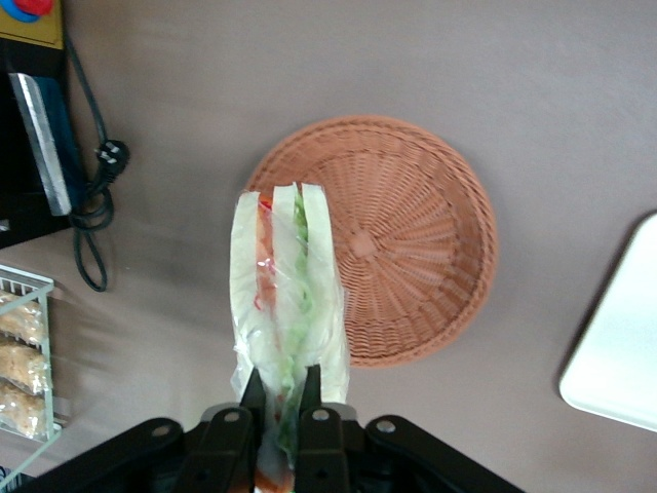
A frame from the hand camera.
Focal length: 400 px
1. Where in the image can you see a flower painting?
No flower painting in this image
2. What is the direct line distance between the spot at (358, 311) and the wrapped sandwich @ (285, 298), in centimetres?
35.6 centimetres
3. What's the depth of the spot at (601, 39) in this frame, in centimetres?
38.6 centimetres
